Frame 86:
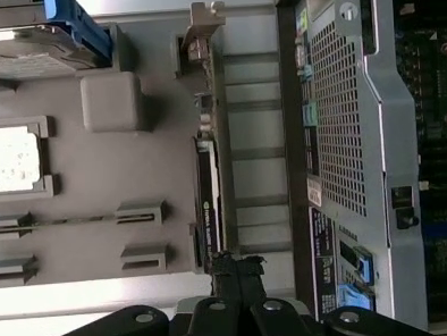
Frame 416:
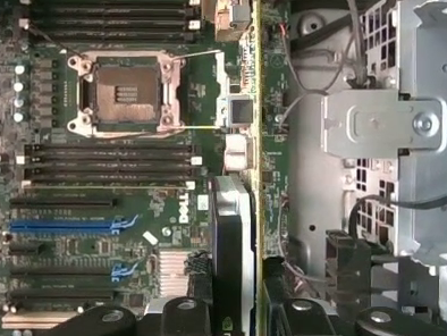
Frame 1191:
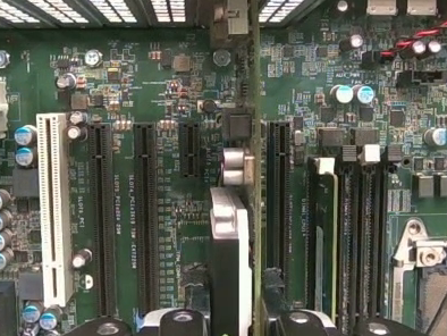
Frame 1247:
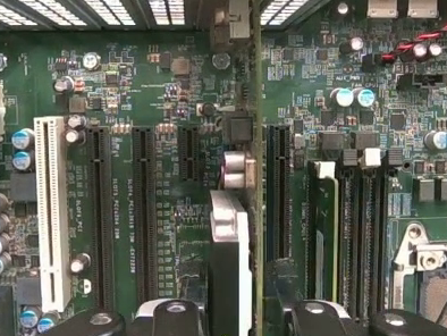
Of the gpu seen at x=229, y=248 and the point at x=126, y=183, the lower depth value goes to the gpu seen at x=229, y=248.
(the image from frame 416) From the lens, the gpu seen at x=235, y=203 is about 5.6 in away.
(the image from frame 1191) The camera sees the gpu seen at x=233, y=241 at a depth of 5.3 in.
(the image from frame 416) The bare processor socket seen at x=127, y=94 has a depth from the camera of 15.2 in.
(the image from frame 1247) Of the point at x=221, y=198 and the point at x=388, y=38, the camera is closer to the point at x=221, y=198.
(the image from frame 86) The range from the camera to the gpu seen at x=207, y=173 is 11.4 in.
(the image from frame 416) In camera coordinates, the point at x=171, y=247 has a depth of 15.8 in.
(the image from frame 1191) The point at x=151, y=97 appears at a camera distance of 8.0 in.
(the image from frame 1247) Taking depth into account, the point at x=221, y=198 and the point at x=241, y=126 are 1.2 in apart.
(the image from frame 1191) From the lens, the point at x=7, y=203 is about 8.0 in away.
